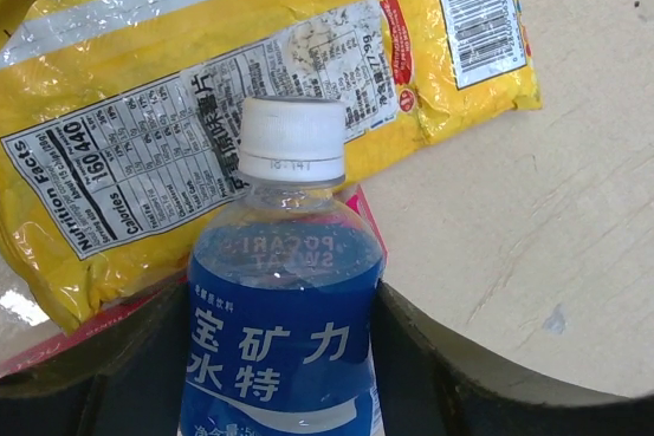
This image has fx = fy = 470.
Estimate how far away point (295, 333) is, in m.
0.126
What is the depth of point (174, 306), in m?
0.120
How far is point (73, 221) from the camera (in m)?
0.162
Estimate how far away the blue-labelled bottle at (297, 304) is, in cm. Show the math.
True size ≈ 5.1 cm
Edges: (192, 304), (370, 304)
Apparent size = 370 - 192 = 178 px
Depth = focal length · true size / apparent size = 470 · 5.1 / 178 = 13.5 cm
